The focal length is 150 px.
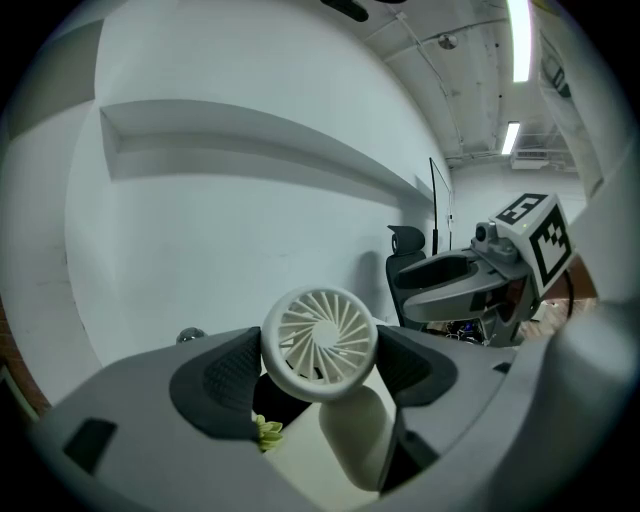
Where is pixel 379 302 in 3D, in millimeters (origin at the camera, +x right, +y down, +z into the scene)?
(453, 364, 1061)

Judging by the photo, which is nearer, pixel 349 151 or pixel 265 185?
pixel 265 185

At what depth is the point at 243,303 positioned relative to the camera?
48.0cm

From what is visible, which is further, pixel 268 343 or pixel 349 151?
pixel 349 151

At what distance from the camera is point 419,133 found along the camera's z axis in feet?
4.12

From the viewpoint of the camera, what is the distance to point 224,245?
1.420 ft

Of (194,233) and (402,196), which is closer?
(194,233)

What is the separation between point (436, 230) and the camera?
92.8cm

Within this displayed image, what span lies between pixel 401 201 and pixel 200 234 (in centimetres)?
140.8

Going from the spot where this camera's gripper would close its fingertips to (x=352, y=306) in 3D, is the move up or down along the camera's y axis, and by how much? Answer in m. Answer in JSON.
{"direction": "up", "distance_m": 0.023}

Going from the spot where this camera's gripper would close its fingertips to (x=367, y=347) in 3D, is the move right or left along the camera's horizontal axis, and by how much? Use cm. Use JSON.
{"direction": "right", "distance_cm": 1.7}

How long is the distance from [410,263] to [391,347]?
0.83 metres

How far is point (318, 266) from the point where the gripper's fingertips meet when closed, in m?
0.56

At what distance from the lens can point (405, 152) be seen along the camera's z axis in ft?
3.00

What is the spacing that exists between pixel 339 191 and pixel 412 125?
136.5cm

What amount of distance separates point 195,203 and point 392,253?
1.22m

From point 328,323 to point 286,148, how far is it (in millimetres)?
655

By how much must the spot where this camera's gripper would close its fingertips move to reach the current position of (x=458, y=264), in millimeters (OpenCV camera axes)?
(163, -41, 36)

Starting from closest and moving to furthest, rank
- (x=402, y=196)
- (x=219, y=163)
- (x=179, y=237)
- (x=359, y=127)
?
(x=179, y=237) < (x=219, y=163) < (x=359, y=127) < (x=402, y=196)

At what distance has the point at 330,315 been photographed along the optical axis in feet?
0.26

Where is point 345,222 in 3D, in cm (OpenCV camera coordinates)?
(13.5, -16.4, 76.1)

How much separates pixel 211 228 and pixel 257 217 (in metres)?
0.15

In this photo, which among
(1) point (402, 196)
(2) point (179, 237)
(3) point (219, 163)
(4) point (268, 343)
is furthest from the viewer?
(1) point (402, 196)

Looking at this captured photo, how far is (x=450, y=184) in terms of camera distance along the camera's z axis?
9.892 ft

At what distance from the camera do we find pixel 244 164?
0.44 metres

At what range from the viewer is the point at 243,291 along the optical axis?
47.9 centimetres

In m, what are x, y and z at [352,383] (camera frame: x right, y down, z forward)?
(0.016, 0.063, 0.059)
